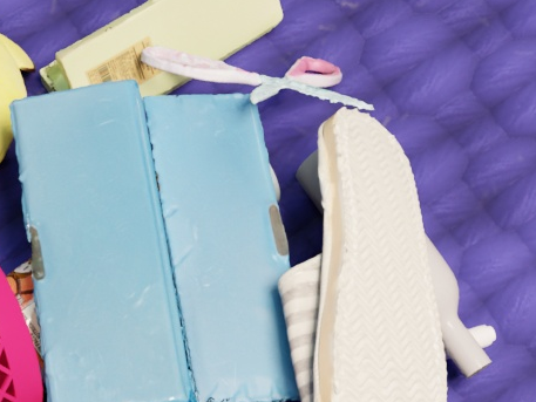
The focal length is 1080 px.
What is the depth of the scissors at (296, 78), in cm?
78.1
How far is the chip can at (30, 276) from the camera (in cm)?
75.9
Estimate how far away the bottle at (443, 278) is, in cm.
78.1
